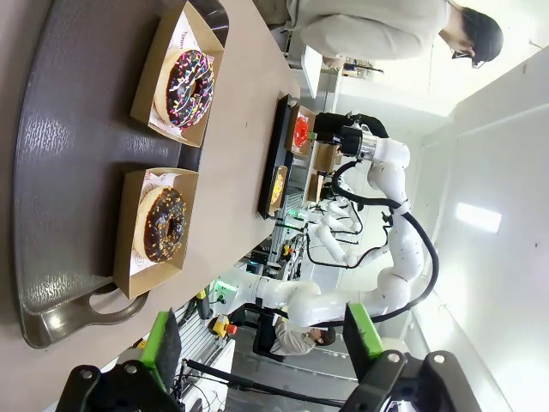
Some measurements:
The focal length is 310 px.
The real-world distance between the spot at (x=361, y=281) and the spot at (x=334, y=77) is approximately 3.0 m.
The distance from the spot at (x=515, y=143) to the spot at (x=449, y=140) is 1.7 m.
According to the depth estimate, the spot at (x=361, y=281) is 4.4 m from the camera.
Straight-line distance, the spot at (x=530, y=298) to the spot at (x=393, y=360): 2.6 m.
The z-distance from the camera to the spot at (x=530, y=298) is 1.7 m.
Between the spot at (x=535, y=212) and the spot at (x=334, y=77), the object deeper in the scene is the spot at (x=334, y=77).
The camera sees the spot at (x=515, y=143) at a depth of 2.3 m.
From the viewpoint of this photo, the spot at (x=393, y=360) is 0.1 m away.
